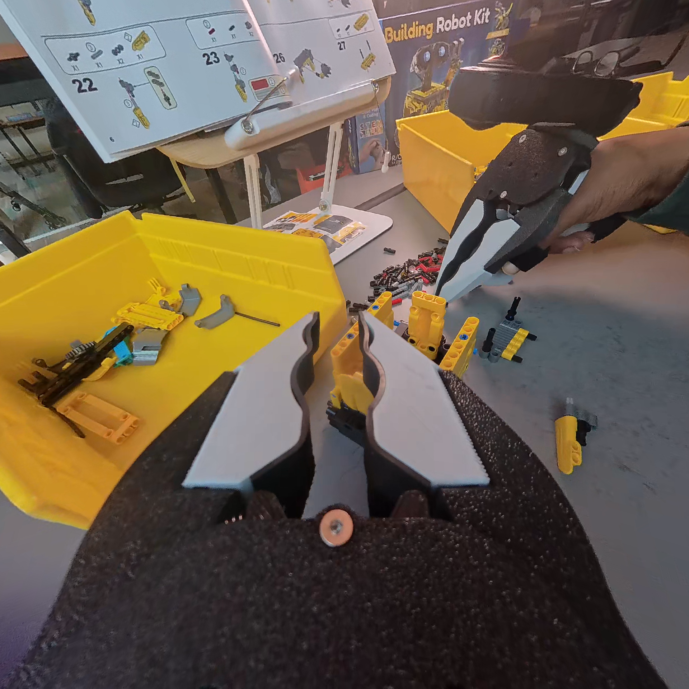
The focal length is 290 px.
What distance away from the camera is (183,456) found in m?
0.068

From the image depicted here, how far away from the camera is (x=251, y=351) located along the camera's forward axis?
29.4 cm

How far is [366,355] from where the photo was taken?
10.6 cm

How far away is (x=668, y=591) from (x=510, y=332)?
17.9 centimetres

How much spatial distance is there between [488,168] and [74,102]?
320mm

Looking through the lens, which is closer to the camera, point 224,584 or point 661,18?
point 224,584

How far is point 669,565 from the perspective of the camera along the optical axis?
0.149 meters

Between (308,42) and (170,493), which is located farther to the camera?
(308,42)

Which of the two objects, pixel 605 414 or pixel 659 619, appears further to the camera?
pixel 605 414

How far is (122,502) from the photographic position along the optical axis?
0.059 metres

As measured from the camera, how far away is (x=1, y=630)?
0.165 m

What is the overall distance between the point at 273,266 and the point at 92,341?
245 millimetres

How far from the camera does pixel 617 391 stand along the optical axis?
217 millimetres

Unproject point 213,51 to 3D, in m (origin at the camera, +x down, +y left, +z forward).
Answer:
(-0.240, 0.108, 0.237)

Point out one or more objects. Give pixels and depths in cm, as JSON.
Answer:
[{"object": "open booklet", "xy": [179, 67], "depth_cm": 22.7}, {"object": "printed box", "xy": [428, 55], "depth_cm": 52.7}, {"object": "yellow bin", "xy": [238, 257], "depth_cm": 28.3}]

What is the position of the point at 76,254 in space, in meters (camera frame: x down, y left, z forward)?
(-0.096, 0.286, 0.310)

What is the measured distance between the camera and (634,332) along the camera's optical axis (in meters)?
0.251

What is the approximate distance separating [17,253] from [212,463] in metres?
2.064
